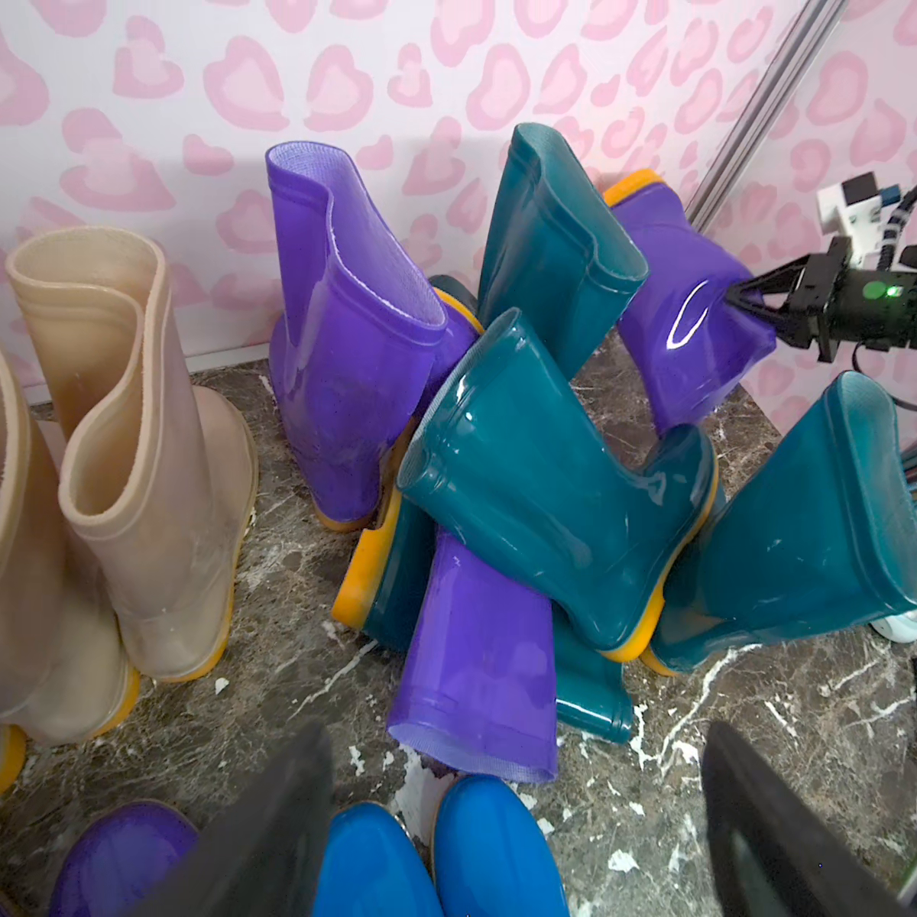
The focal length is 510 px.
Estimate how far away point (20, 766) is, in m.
0.33
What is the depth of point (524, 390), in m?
0.40
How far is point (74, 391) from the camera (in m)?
0.25
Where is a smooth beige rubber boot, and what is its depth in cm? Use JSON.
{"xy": [157, 479], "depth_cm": 20.0}
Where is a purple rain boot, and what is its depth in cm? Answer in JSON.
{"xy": [361, 329], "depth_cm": 28.9}
